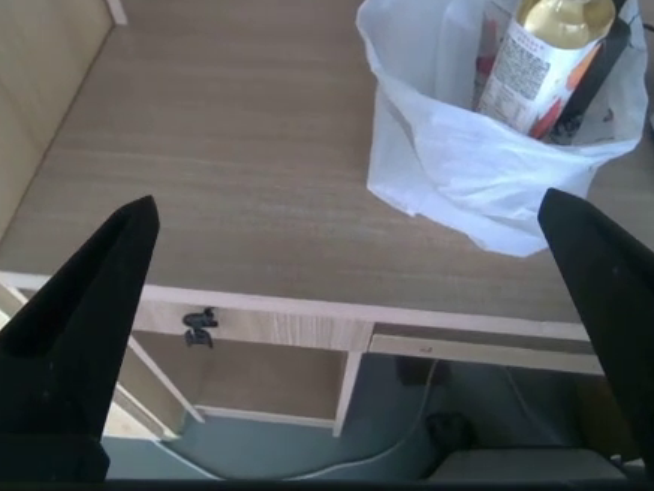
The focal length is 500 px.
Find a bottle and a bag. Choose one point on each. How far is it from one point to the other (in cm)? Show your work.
Bottle: pixel (561, 21), depth ≈ 33.9 cm
Bag: pixel (466, 174), depth ≈ 34.5 cm
Offset across the image ≈ 12.3 cm
Depth offset = 34.5 − 33.9 = 0.6 cm
Distance = √(offset across the image² + depth offset²) = √(12.3² + 0.6²) = 12.3 cm
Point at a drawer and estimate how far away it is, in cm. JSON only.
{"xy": [295, 331], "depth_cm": 46.4}
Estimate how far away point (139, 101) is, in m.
0.49
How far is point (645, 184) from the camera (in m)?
0.43
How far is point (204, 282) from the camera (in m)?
0.38
